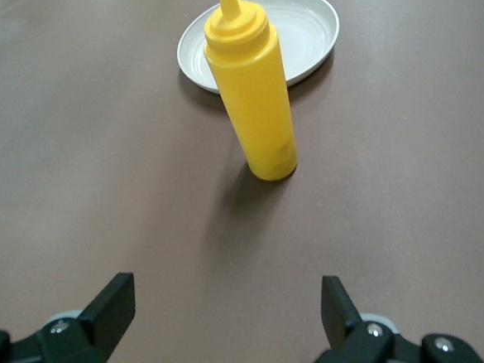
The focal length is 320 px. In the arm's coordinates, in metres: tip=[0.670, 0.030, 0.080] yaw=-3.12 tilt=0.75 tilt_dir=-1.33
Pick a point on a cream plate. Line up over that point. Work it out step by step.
Cream plate: at (312, 27)
Going straight down, the gripper lands at: (260, 312)
Offset right in the image ~ 0.077 m
Offset up in the image ~ 0.318 m
Image right, in the arm's axes = (cos(yaw), sin(yaw)) = (cos(-3.12), sin(-3.12)) = (-1.000, -0.022)
Image up, in the arm's axes = (-sin(yaw), cos(yaw)) = (0.022, -1.000)
Move = offset right * image right + offset up * image up = 0.077 * (-1.000, -0.022) + 0.318 * (0.022, -1.000) = (-0.070, -0.320) m
Goal = tip + move = (0.670, 0.030) + (-0.070, -0.320) = (0.600, -0.290) m
Distance to move = sqrt((-0.070)**2 + (-0.320)**2) = 0.328 m
Lined up before moving (within 0.02 m)? 0.328 >= 0.02, so no
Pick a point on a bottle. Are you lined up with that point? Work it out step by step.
Bottle: at (254, 99)
Going straight down, the gripper lands at: (260, 312)
Offset right in the image ~ 0.018 m
Offset up in the image ~ 0.110 m
Image right, in the arm's axes = (cos(yaw), sin(yaw)) = (cos(-3.12), sin(-3.12)) = (-1.000, -0.022)
Image up, in the arm's axes = (-sin(yaw), cos(yaw)) = (0.022, -1.000)
Move = offset right * image right + offset up * image up = 0.018 * (-1.000, -0.022) + 0.110 * (0.022, -1.000) = (-0.016, -0.110) m
Goal = tip + move = (0.670, 0.030) + (-0.016, -0.110) = (0.654, -0.080) m
Distance to move = sqrt((-0.016)**2 + (-0.110)**2) = 0.111 m
Lined up (within 0.02 m)? 0.111 >= 0.02, so no
